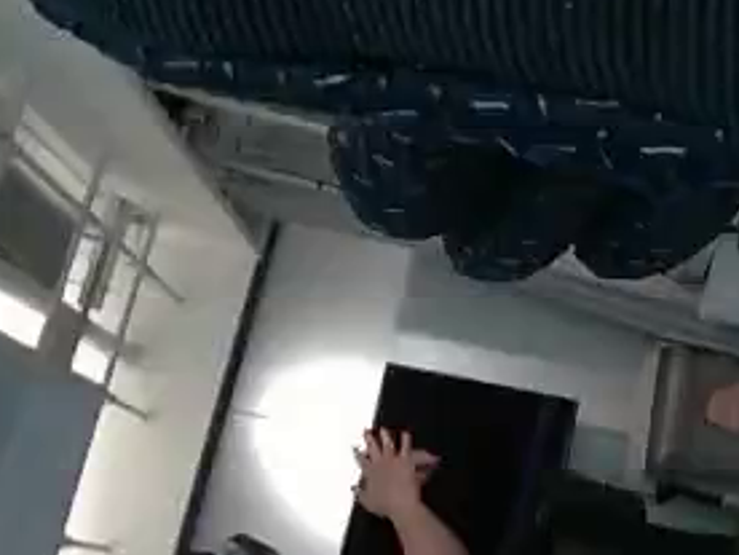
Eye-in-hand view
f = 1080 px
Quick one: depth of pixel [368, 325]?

Relative to the camera, pixel [368, 325] sits at a depth of 4.457 metres.

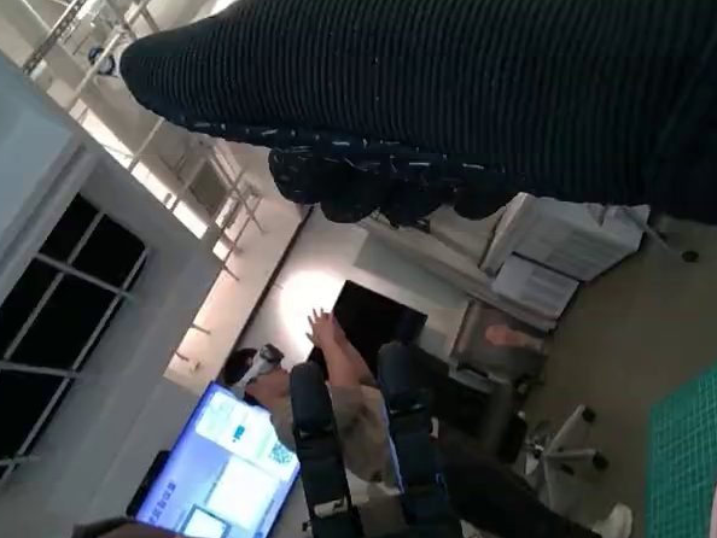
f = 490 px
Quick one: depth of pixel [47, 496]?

Relative to the camera, pixel [47, 496] sits at a depth of 2.870 metres.

